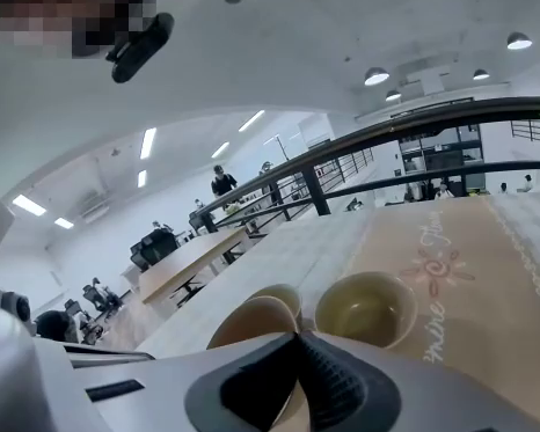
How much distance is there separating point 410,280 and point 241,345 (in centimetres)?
25.9

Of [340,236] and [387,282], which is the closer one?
[387,282]

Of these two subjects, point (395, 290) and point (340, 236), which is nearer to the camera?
point (395, 290)

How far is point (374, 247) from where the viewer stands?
1.054 feet

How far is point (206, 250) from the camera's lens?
110.8 cm

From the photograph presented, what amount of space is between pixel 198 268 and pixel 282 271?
78.8 centimetres

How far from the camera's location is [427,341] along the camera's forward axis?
0.367ft

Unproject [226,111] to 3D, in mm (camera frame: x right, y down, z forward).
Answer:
(-628, -1452, 2332)

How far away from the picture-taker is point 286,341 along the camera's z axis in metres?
0.08

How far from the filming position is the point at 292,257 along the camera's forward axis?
45.2 centimetres

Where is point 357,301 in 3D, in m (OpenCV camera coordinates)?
(0.118, 0.116, 0.201)

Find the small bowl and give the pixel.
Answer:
(370, 308)

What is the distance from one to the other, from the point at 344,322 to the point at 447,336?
12.9 centimetres

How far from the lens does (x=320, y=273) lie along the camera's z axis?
0.33 meters

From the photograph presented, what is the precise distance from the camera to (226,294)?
1.413ft

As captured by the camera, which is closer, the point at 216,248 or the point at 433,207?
the point at 433,207

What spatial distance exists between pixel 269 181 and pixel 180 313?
82.3 cm

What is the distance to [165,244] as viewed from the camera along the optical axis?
250.8 cm
